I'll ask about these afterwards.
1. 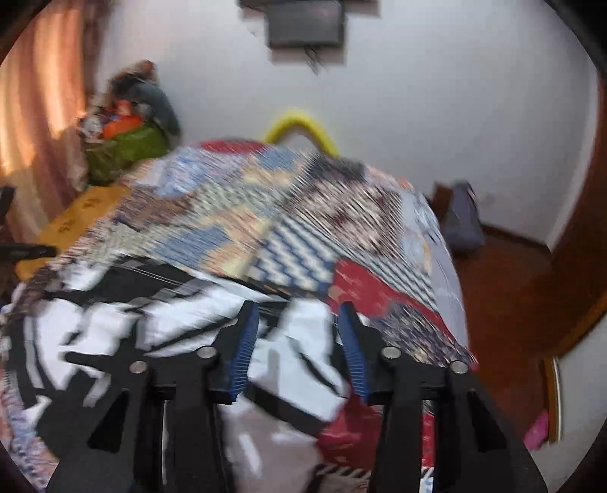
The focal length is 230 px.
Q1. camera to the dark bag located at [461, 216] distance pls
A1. Looks like 101.0 centimetres.

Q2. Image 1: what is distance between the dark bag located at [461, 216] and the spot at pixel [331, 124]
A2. Close to 87.9 centimetres.

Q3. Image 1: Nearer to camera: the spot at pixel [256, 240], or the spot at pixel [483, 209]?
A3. The spot at pixel [256, 240] is nearer the lens.

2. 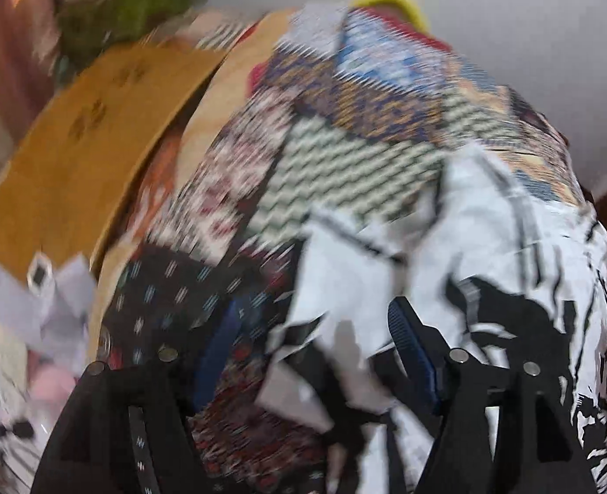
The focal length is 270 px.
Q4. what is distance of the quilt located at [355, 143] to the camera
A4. Depth: 31.6 centimetres.

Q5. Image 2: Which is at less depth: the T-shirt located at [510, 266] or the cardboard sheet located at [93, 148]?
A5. The T-shirt is closest.

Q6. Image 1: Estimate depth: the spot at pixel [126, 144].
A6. Depth: 108.7 centimetres.

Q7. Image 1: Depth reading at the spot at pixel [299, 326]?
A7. The depth is 20.8 centimetres.

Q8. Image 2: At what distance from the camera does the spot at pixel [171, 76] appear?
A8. That's 35.1 centimetres.

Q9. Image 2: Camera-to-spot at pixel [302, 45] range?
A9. It's roughly 34.5 centimetres from the lens.

